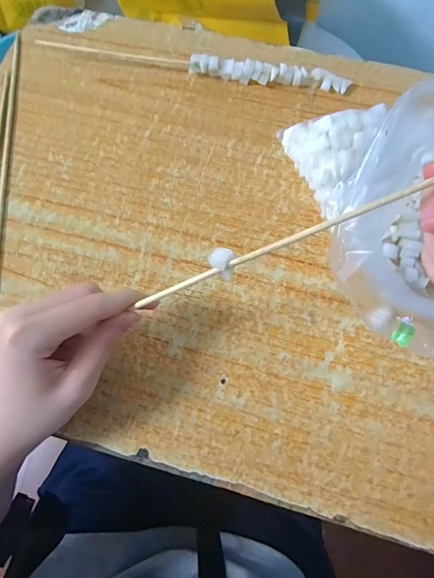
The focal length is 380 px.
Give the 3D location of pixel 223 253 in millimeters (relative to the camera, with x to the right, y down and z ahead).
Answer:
(4, -21, 216)

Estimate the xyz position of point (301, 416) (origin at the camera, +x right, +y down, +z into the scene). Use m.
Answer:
(0.059, 0.089, 0.274)

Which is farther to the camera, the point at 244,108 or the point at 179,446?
the point at 244,108

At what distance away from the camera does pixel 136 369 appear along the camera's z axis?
0.288 m

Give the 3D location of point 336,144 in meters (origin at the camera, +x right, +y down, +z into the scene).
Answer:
(0.098, -0.119, 0.302)

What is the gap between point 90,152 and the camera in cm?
34.6

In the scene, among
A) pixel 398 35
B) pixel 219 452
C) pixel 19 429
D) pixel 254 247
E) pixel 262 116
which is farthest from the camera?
pixel 398 35

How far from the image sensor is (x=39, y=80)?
374mm

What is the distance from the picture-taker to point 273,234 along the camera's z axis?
0.315 m

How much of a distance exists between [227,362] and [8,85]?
0.346m

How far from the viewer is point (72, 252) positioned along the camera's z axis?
316mm

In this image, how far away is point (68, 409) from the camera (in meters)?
0.235

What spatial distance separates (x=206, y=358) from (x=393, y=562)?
1095 millimetres

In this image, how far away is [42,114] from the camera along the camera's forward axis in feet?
1.184

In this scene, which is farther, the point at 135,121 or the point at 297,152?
the point at 135,121

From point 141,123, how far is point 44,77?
117 millimetres

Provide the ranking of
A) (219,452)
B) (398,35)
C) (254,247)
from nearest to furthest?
1. (219,452)
2. (254,247)
3. (398,35)

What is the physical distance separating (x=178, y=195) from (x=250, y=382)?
0.551 feet

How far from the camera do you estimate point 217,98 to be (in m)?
0.361

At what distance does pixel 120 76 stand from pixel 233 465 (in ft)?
1.199

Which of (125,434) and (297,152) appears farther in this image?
(297,152)

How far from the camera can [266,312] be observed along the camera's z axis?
11.67 inches

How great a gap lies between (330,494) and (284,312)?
0.410 ft
